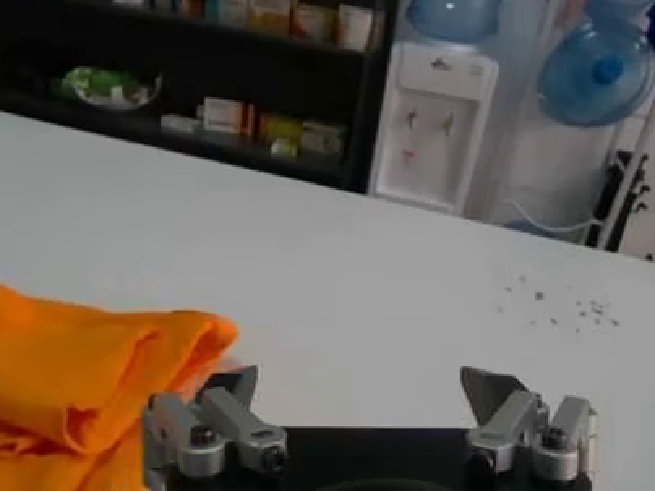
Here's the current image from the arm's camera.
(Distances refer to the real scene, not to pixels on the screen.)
Q: From the spot at (13, 52), how far is the spot at (13, 156)?
A: 1.90 meters
Q: Can you tell how far the spot at (532, 208) is from the camera?
A: 1.94 meters
Q: Kindly provide the distance between the spot at (532, 208) and the spot at (128, 114).
A: 1.53 meters
Q: Which is at less depth: the spot at (13, 156) or the spot at (128, 114)?
A: the spot at (13, 156)
Q: Relative to the camera, is the spot at (112, 286) nearer than the spot at (631, 148)?
A: yes
